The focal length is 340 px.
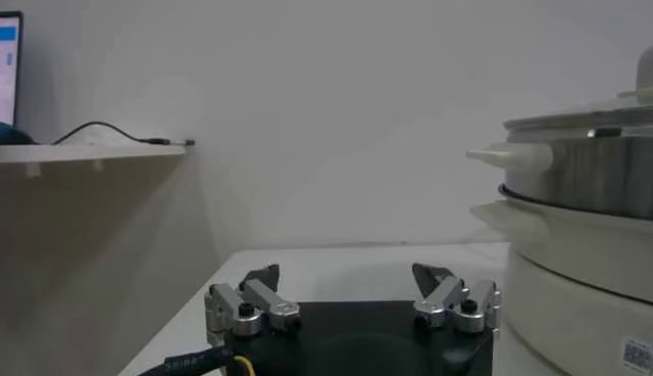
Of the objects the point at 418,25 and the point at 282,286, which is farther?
the point at 418,25

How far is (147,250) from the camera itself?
724mm

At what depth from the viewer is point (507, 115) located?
2.107 feet

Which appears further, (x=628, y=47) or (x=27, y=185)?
(x=27, y=185)

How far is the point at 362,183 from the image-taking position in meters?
0.675

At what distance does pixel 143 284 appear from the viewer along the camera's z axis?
73.5 centimetres

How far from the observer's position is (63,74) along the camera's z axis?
686 mm

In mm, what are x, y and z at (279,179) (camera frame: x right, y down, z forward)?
(-97, -29, 685)

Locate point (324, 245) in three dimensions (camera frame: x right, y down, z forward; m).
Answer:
(-0.003, 0.107, 0.693)

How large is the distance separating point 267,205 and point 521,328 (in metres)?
0.494

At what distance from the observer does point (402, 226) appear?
68.0 centimetres

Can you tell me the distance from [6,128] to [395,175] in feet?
2.002

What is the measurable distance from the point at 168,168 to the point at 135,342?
0.409 metres

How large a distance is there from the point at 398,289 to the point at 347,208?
0.234 metres

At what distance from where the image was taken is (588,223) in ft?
0.806

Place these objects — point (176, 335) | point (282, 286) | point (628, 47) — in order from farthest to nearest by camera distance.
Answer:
point (628, 47) > point (282, 286) > point (176, 335)

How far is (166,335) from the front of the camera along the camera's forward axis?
385 mm

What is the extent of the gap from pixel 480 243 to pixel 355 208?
25.7cm

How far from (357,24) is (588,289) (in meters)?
0.567

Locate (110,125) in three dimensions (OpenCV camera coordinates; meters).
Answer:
(-0.439, -0.139, 0.680)

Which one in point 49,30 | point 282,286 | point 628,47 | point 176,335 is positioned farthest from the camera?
point 49,30

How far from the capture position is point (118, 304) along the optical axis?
0.746m
